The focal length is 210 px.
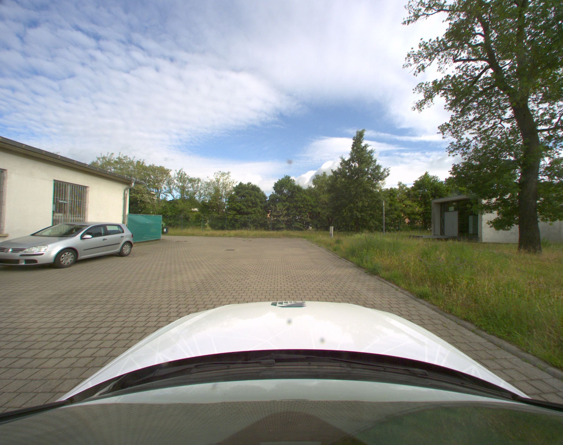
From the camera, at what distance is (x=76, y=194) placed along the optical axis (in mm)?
10066

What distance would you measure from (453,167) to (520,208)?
3.40 m

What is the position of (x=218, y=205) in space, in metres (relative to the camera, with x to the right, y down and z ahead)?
(-13.13, -3.14, 41.14)

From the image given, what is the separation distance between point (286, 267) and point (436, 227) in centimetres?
2359

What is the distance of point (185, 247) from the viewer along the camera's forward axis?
13350 mm

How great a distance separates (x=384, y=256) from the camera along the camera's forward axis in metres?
7.12

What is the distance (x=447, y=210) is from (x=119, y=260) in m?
29.7

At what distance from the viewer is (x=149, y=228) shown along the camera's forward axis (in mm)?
15277

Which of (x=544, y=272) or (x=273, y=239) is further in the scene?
(x=273, y=239)

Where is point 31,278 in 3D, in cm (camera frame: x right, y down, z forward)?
(-668, 147, 554)

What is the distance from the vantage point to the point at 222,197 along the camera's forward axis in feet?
136

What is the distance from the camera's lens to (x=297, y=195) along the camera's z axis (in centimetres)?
4128

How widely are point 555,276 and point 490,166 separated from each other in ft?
28.9

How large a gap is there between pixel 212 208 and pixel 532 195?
141 ft

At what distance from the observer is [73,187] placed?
9.89m

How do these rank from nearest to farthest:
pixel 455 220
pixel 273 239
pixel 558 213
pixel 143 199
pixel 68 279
pixel 68 279 < pixel 558 213 < pixel 273 239 < pixel 455 220 < pixel 143 199

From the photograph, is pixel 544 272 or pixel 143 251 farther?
pixel 143 251

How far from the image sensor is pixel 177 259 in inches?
356

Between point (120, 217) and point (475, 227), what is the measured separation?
30.4 m

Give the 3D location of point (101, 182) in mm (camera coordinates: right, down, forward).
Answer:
(-9937, -2074, 11363)

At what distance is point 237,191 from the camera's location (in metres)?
41.7

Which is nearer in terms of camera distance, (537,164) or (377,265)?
(377,265)

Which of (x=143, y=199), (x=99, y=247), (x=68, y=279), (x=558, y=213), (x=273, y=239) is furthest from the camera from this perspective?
(x=143, y=199)
